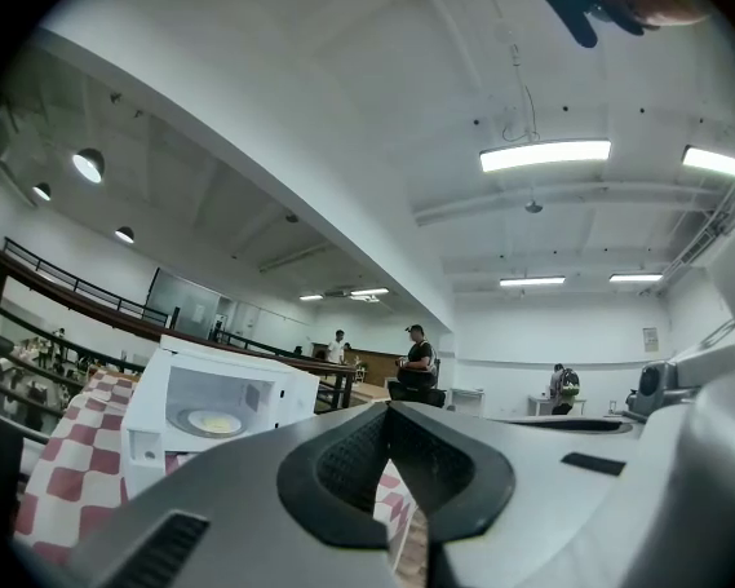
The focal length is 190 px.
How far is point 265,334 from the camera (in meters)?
5.83

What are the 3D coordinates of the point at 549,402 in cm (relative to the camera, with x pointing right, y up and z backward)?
(351.3, -208.2, -255.5)

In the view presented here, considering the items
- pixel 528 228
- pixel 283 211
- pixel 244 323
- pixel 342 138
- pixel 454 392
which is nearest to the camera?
pixel 342 138

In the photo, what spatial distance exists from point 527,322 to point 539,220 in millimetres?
2624

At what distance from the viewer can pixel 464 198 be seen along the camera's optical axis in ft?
8.67

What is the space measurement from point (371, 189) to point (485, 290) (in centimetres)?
383.5

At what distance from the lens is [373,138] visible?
2.14 m

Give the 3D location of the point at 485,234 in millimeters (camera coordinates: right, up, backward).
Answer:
(2072, 1089, -3079)

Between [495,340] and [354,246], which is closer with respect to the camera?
[354,246]

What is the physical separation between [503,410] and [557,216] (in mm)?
4263

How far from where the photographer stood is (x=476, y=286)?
4483 mm

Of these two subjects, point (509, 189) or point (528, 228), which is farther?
point (528, 228)

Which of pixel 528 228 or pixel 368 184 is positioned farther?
pixel 528 228

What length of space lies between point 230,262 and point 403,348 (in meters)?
5.51

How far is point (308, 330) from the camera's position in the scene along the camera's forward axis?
250.99 inches

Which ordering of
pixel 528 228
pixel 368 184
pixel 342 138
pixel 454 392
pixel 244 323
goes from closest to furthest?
pixel 342 138 < pixel 368 184 < pixel 528 228 < pixel 454 392 < pixel 244 323

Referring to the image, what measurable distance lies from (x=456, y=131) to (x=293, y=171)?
1.92m

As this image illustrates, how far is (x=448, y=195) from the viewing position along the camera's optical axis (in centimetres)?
269.4

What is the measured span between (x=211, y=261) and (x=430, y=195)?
5.58 meters

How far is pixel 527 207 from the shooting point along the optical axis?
5.474ft

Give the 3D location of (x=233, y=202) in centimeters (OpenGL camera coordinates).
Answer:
(-267.3, 183.6, -334.7)

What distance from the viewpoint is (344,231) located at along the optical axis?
5.926 ft

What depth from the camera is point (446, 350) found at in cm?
464.1
